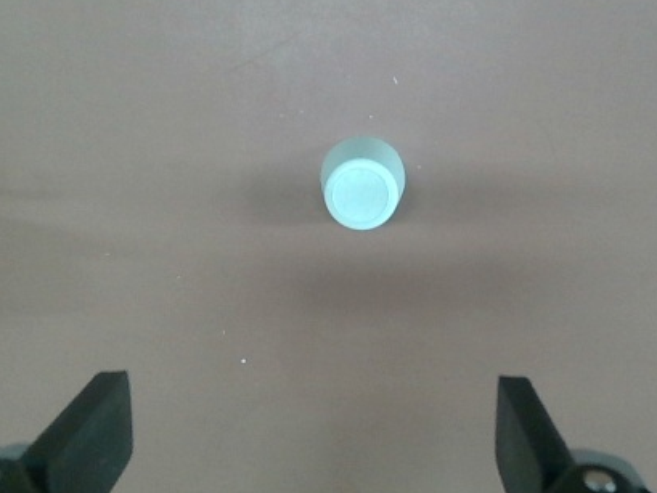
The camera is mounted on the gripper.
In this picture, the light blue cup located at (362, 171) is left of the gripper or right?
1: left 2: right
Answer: 2: right
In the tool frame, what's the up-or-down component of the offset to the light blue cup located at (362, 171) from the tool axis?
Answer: Up 0.7 inches
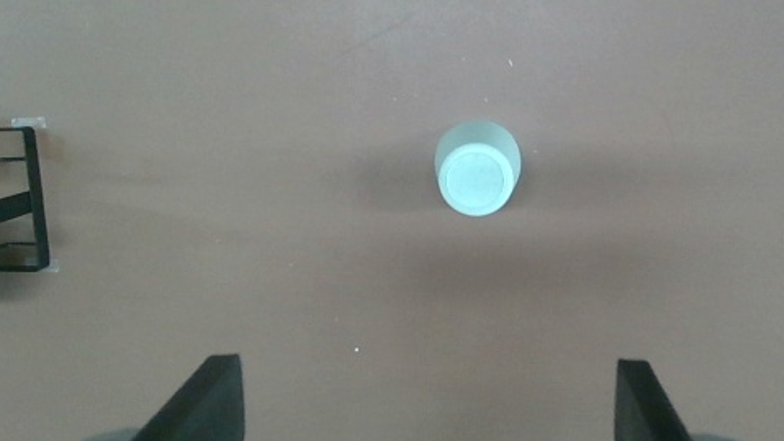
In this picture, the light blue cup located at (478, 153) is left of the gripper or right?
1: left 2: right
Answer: 2: right
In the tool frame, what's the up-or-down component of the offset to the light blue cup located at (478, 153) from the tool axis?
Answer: Up 0.7 inches
